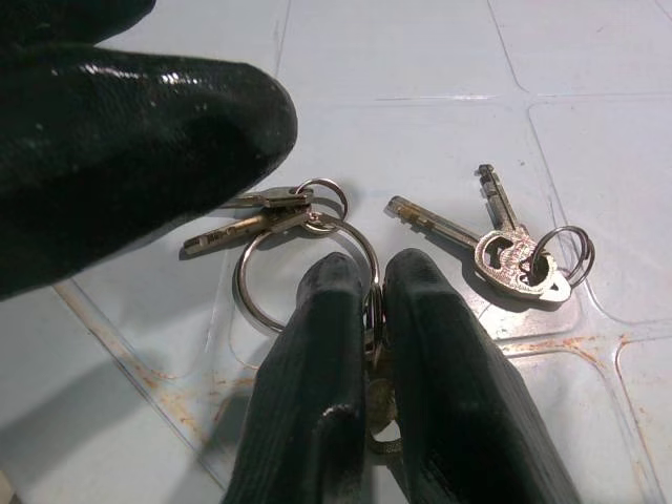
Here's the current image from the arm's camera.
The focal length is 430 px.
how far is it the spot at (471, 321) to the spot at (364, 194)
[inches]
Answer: 2.9
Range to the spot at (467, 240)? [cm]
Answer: 12.6
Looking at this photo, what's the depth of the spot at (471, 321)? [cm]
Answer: 7.0
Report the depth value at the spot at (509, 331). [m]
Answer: 0.116
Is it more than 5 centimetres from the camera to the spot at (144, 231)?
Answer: yes
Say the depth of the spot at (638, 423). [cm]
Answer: 10.3
